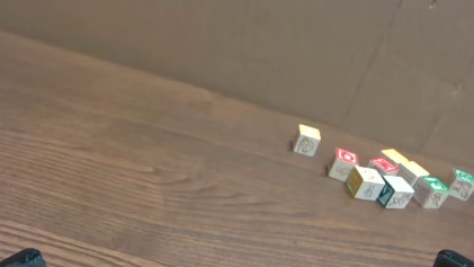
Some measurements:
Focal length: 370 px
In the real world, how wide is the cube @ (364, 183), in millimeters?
43 millimeters.
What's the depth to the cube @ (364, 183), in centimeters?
44.2 centimeters.
